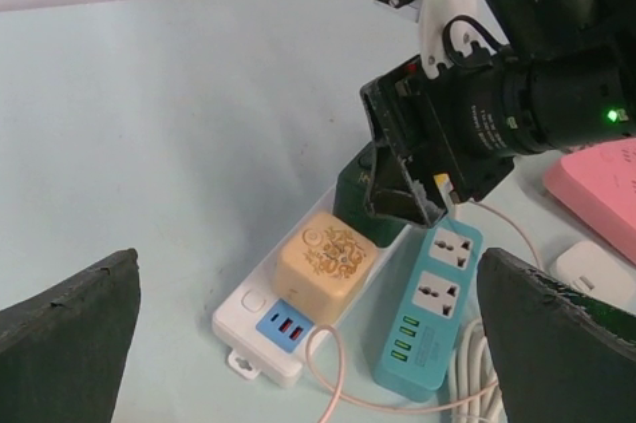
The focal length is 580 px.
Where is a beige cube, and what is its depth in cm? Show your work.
Location: (327, 256)
Opposite edges: (293, 306), (350, 227)
Apparent size = √((350 - 293)² + (306 - 227)²) = 97 px
Physical size ≈ 7.3 cm
Distance = focal length · physical size / apparent size = 580 · 7.3 / 97 = 43.6 cm
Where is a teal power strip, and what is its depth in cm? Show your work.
Location: (410, 372)
Opposite edges: (403, 298), (460, 320)
Apparent size = √((460 - 403)² + (320 - 298)²) = 61 px
Physical size ≈ 4.9 cm
Distance = focal length · physical size / apparent size = 580 · 4.9 / 61 = 46.6 cm
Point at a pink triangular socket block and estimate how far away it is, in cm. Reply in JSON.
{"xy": [599, 180], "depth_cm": 55.0}
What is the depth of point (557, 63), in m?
0.283
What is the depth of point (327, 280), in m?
0.399
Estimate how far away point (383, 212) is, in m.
0.414
